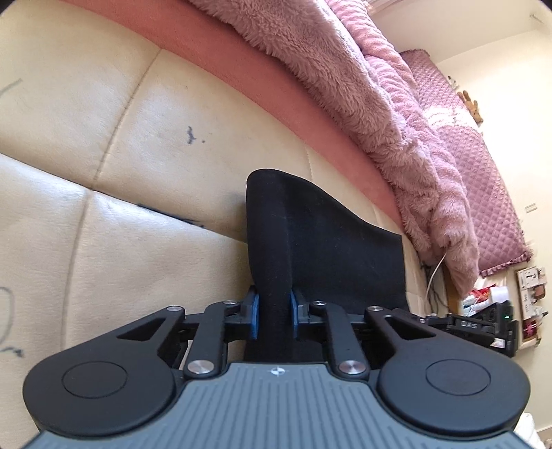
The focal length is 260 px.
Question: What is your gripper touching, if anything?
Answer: Its fingers are at the dark folded cloth.

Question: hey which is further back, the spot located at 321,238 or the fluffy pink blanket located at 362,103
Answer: the fluffy pink blanket

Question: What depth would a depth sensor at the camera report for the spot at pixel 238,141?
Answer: roughly 20.5 cm

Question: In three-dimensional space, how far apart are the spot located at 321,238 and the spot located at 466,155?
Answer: roughly 159.7 cm

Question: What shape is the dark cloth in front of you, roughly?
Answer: It is roughly rectangular, with rounded corners.

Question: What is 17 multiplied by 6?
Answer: 102

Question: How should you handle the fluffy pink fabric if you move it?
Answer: Grip a fold gently and lift slowly.

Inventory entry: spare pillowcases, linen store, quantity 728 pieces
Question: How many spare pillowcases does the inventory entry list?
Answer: 728 pieces

